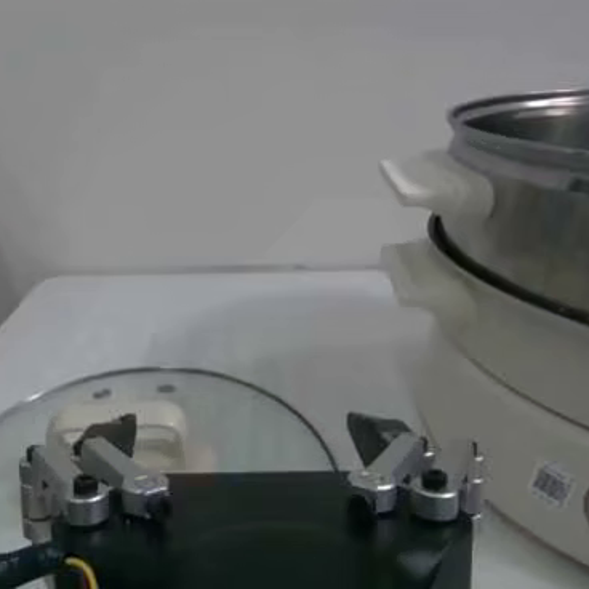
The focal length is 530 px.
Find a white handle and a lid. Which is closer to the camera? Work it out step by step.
White handle: at (432, 183), depth ≈ 28.1 cm
Lid: at (216, 424), depth ≈ 40.0 cm
Compare the depths: 28.1 < 40.0
Closer: white handle
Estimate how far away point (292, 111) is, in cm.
57.7
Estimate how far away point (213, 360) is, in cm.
48.5
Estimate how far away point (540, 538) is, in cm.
30.2
